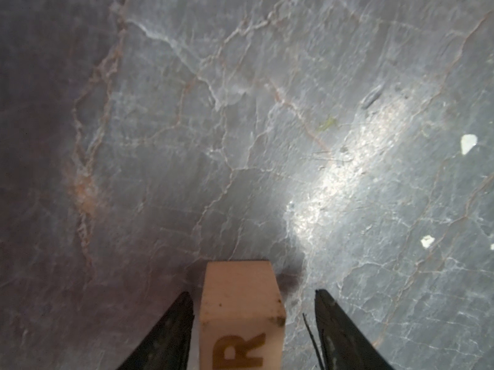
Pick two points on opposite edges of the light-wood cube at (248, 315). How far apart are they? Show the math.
Actual size ≈ 3.0 cm
Edges: (199, 315), (286, 315)
Size in the image = 286 - 199 = 87 px
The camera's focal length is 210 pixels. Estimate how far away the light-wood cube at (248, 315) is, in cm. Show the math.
Distance = focal length · actual size / size in the image = 210 · 3.0 / 87 = 7.2 cm
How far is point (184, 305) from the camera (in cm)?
8.3
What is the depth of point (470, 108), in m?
0.094
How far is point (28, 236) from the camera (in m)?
0.085
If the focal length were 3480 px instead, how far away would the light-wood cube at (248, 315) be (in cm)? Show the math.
Distance = focal length · actual size / size in the image = 3480 · 3.0 / 87 = 120.0 cm
